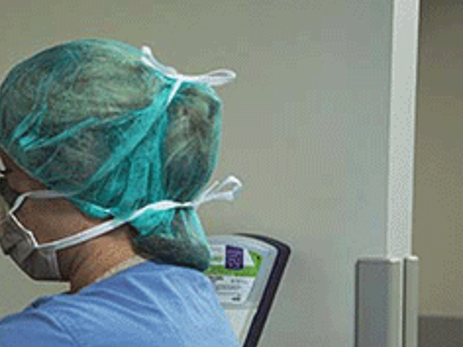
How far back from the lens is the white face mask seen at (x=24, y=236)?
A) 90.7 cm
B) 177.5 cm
B
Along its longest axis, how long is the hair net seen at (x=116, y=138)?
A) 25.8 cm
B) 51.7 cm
A
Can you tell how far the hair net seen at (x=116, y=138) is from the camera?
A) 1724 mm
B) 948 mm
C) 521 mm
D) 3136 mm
A
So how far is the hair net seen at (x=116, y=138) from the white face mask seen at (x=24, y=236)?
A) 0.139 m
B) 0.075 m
A
